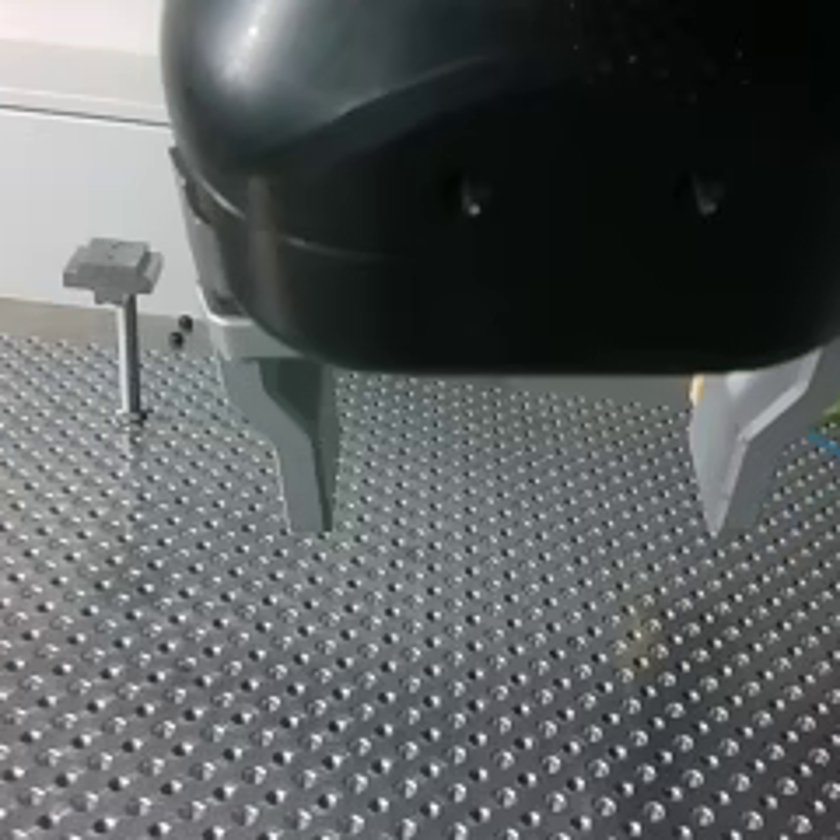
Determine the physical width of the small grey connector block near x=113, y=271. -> Around 4 cm, I'd say.
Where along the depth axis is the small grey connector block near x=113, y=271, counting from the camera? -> Estimated at 56 cm.
